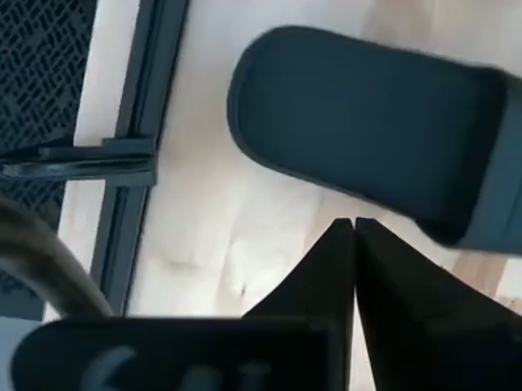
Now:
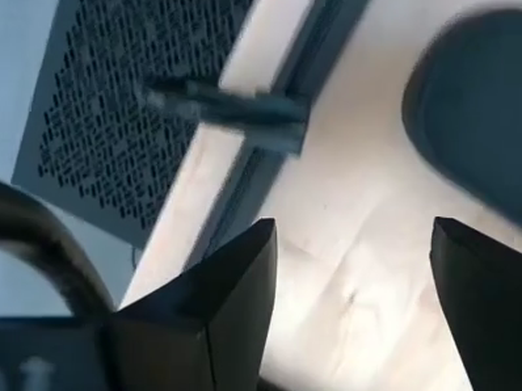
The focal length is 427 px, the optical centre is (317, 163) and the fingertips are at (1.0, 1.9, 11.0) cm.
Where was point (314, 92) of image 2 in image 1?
[156, 129]
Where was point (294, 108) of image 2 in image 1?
[142, 145]
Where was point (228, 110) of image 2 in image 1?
[84, 162]
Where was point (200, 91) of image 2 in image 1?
[52, 153]
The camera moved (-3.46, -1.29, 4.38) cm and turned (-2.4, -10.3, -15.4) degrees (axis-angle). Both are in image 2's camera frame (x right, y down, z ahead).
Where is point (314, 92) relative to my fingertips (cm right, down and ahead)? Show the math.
In image 1: (156, 129)
Lens distortion: small
With the camera's turn undone = (156, 129) rotated by (2.4, 10.3, 15.4) degrees = (254, 83)
Parallax in x = 254 − 314 = -60 px
Pixels from centre = 254 − 317 = -63 px
Depth = (focal length × move right − pixels from centre × move ahead) / parallax = (427 × (-3.46) − (-63) × 4.38) / (-60) = (-1477.42 − (-275.94)) / (-60) = -1201.48 / (-60) = 20.0 cm
Right of the camera = (x − centre x) × depth / focal length = (314 − 317) × 20.0 / 427 = -0.1 cm
Down from the camera = (y − centre y) × depth / focal length = (92 − 163) × 20.0 / 427 = -3.3 cm
Offset = (right, down, depth) − fingertips = (-0.1, -3.3, 20.0) − (1.0, 1.9, 11.0) = (-1.1, -5.2, 9.0) cm
Between the fingers? no
